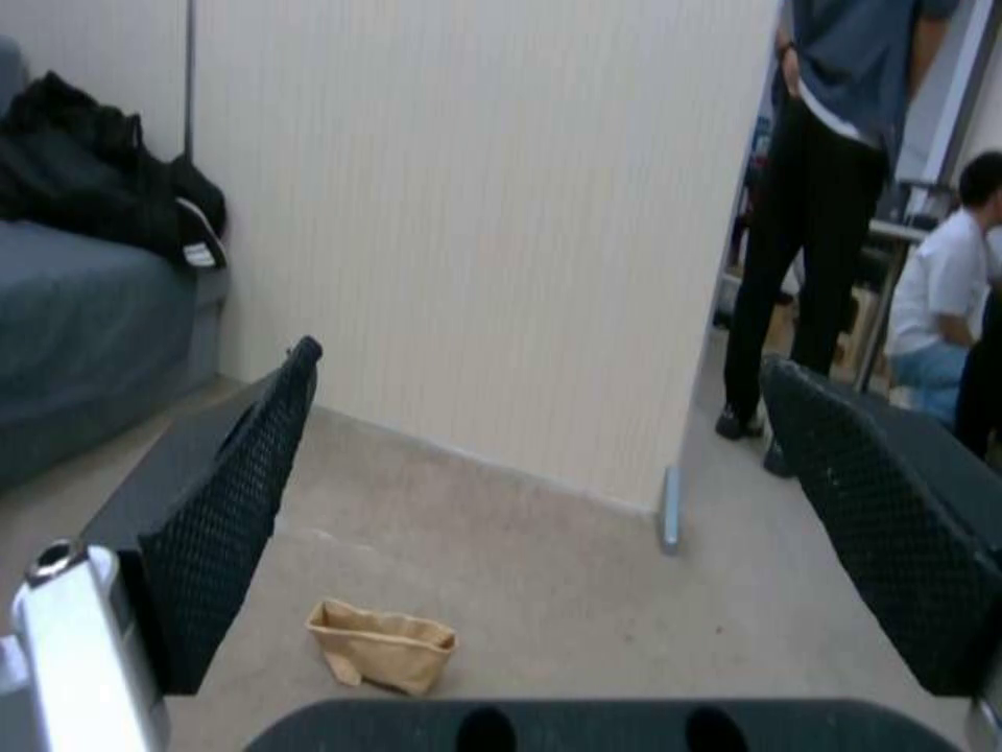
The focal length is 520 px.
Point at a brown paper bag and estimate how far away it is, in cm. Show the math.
Position in the image: (402, 651)
Opposite edges: (314, 636), (445, 665)
Size in pixels = sqrt((445 - 314)^2 + (665 - 636)^2) = 134 px
Real size: about 18.2 cm
Distance from the camera = focal length * real size / size in pixels = 520 * 18.2 / 134 = 70.6 cm
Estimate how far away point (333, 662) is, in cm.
70.5
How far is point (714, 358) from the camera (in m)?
2.976
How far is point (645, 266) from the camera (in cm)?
118.9
